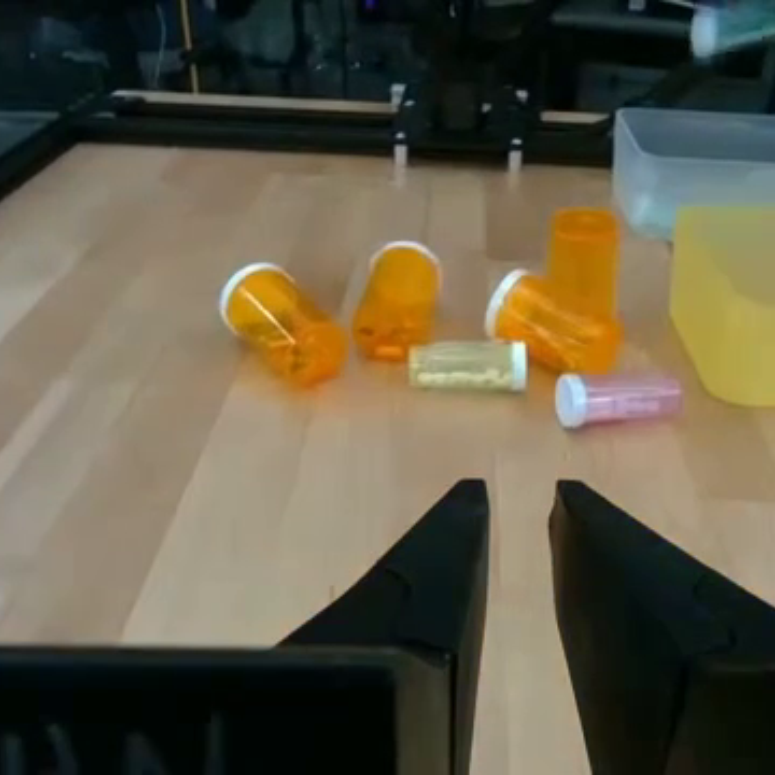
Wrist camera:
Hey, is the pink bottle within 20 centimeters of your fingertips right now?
No.
